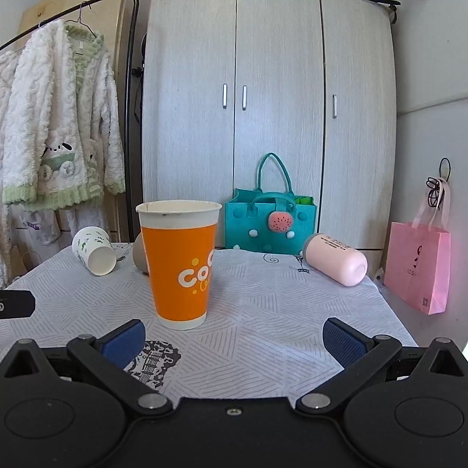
Seen from the camera, which is farther off, the pink paper bag at 419,267 or the wardrobe at 267,92?
Answer: the wardrobe
Grasp planning: width of the pink cup at 335,257? Use centimeters. No need to be exact.
Answer: around 6 cm
I want to know how far the pink paper bag at 419,267 is from the pink cup at 335,257. Use centimeters. No need to be exact.
Answer: around 57 cm
The wardrobe at 267,92 is how far from the teal felt bag at 267,222? Use centimeters. No need to be exact.
Answer: around 51 cm
